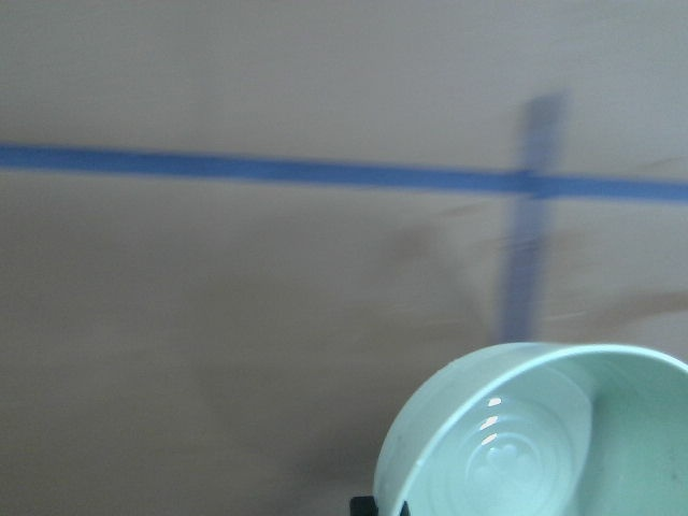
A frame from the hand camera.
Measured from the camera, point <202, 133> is 0.203 meters away.
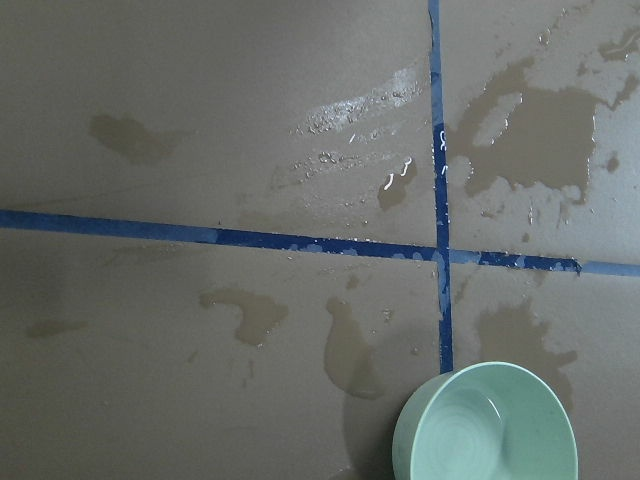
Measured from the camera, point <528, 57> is 0.391 meters away.
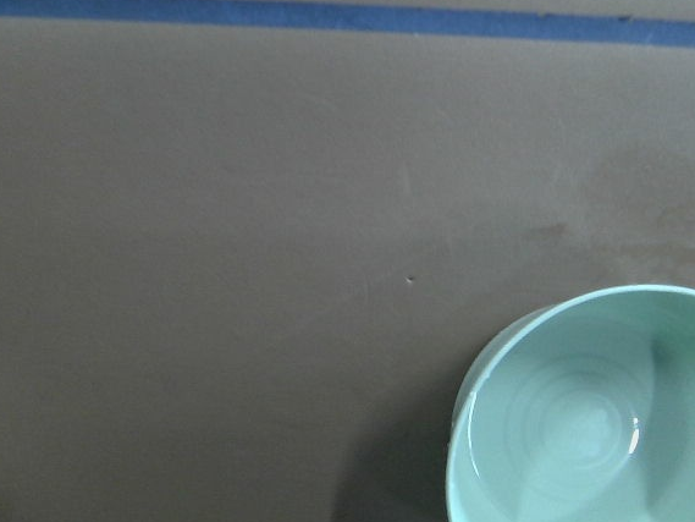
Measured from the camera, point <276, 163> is 0.207 meters away.
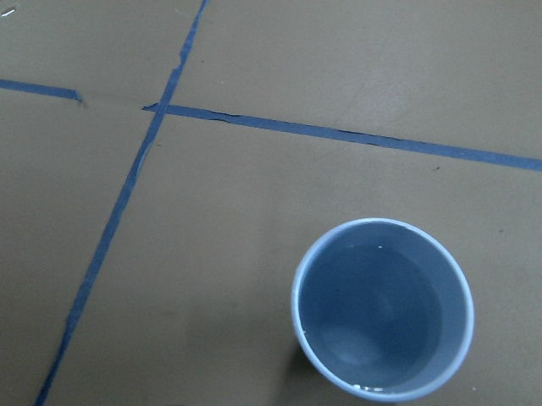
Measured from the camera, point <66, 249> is 0.307 meters away.
